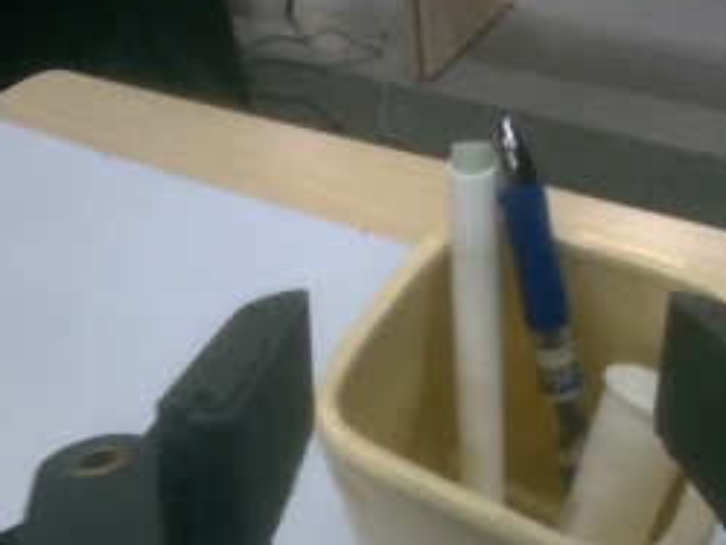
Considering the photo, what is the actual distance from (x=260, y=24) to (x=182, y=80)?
0.847 meters

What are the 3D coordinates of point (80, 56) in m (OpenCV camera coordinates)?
(-0.574, -0.441, 1.376)

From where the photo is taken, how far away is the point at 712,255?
0.322 metres

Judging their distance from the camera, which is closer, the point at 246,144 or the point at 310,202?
the point at 310,202

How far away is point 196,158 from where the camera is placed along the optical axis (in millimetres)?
456

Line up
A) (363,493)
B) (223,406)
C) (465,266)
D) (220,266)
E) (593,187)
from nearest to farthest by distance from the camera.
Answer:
1. (223,406)
2. (363,493)
3. (465,266)
4. (220,266)
5. (593,187)

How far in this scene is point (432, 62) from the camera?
179.4 centimetres

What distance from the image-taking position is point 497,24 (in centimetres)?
204.7

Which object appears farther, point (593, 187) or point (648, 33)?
point (648, 33)

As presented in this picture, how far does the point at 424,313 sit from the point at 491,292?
0.018m

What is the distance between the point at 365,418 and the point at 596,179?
1.428 metres

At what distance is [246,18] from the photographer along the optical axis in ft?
7.458

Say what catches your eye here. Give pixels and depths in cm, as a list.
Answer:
- blue clip pen (540,272): 15.7 cm
- white capped marker (479,336): 16.3 cm
- short white tube (613,459): 14.9 cm

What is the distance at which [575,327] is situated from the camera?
0.566ft

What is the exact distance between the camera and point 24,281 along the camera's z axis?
0.357m

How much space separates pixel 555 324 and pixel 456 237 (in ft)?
0.113

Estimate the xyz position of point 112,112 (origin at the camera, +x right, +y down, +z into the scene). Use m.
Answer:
(-0.193, -0.124, 0.519)

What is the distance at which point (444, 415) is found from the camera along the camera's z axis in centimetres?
19.2
